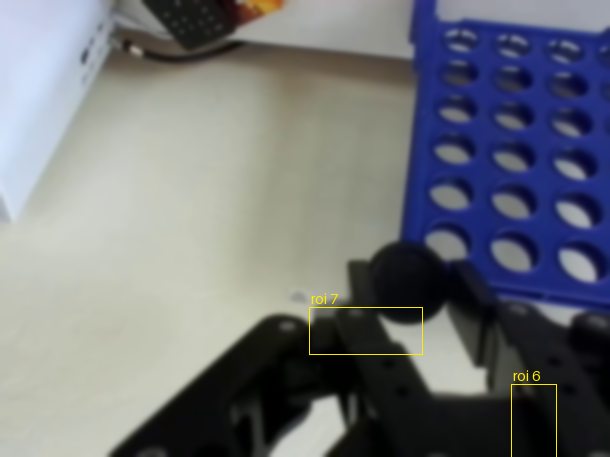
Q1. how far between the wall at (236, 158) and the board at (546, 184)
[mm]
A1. The board at (546, 184) lies at a distance from the wall at (236, 158) of about 265 mm.

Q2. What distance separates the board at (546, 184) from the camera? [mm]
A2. Along the camera's viewing axis, the board at (546, 184) is 253 mm out.

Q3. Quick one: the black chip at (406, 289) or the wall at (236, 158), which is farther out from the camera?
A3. Of the two, the wall at (236, 158) and the black chip at (406, 289), the farther is the wall.

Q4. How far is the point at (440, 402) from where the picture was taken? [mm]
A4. The point at (440, 402) has a depth from the camera of 90 mm.

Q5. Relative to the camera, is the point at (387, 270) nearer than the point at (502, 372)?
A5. No.

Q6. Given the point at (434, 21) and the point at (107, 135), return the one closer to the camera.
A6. When the point at (434, 21) and the point at (107, 135) are compared by distance to the camera, the closer is the point at (434, 21).

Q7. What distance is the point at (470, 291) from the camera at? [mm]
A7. The point at (470, 291) lies at roughly 141 mm from the camera.

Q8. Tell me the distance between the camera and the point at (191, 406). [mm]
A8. Along the camera's viewing axis, the point at (191, 406) is 92 mm out.

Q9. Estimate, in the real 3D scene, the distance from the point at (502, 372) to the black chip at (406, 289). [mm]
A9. The black chip at (406, 289) lies at a distance from the point at (502, 372) of about 57 mm.

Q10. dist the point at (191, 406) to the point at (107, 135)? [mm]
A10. From the point at (191, 406) to the point at (107, 135) it is 400 mm.

